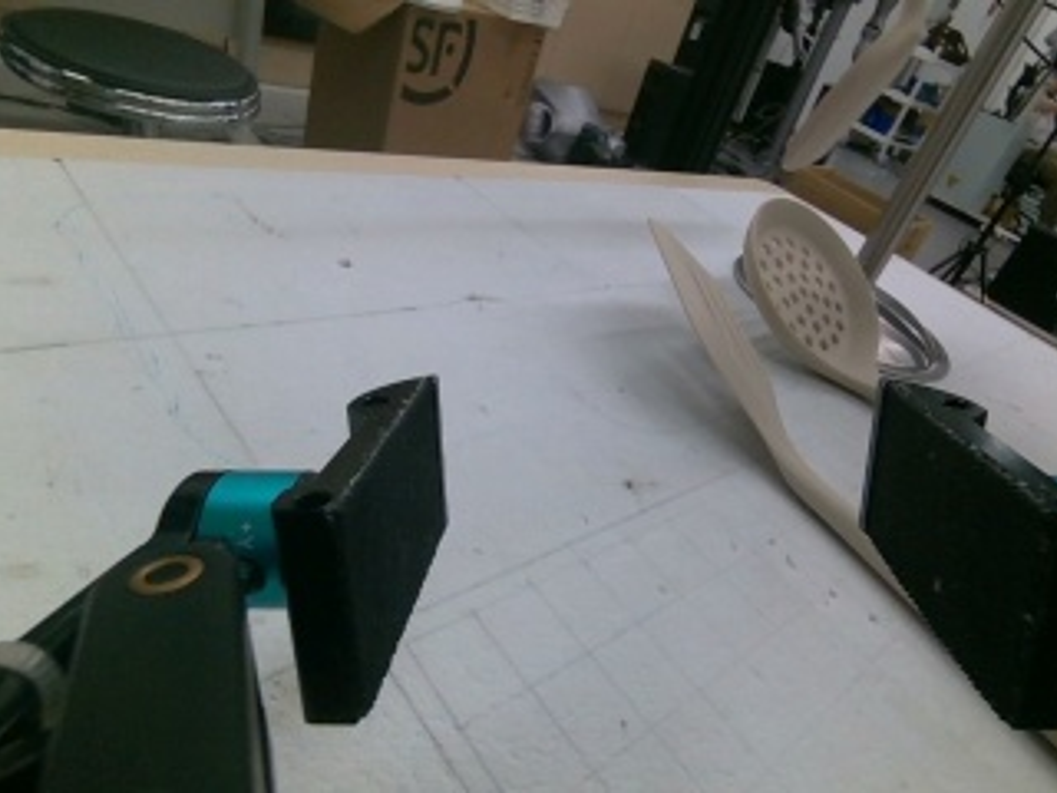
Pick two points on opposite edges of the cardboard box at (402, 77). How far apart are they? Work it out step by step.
True size ≈ 55.0 cm
Opposite edges: (313, 71), (531, 86)
Size in the image = √((531 - 313)² + (86 - 71)²) = 219 px
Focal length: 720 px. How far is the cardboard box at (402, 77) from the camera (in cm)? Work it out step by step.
Distance from the camera = focal length · true size / size in the image = 720 · 55.0 / 219 = 180.8 cm
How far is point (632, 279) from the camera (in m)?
0.393
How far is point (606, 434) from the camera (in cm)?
26.6
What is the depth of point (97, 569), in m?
0.156
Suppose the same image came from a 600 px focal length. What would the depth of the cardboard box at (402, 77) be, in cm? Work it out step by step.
Distance from the camera = focal length · true size / size in the image = 600 · 55.0 / 219 = 150.7 cm
